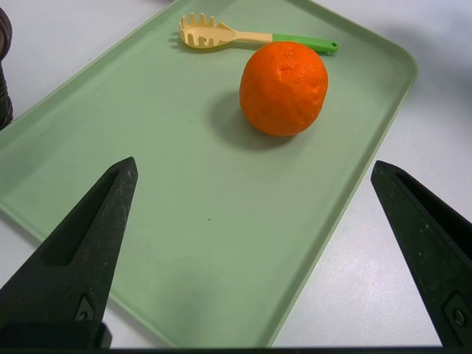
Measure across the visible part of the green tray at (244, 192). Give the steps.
True span ≈ 27.3 cm
Edge pixels: (70, 78), (336, 223)
Apparent span = sqrt((336 - 70)^2 + (223 - 78)^2) = 303 px
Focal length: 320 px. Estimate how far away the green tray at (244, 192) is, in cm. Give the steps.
Depth = focal length * true span / apparent span = 320 * 27.3 / 303 = 28.8 cm
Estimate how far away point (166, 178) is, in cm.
26.9
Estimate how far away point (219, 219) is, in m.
0.258
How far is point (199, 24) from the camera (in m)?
0.342
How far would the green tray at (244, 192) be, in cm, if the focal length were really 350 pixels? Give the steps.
Depth = focal length * true span / apparent span = 350 * 27.3 / 303 = 31.5 cm
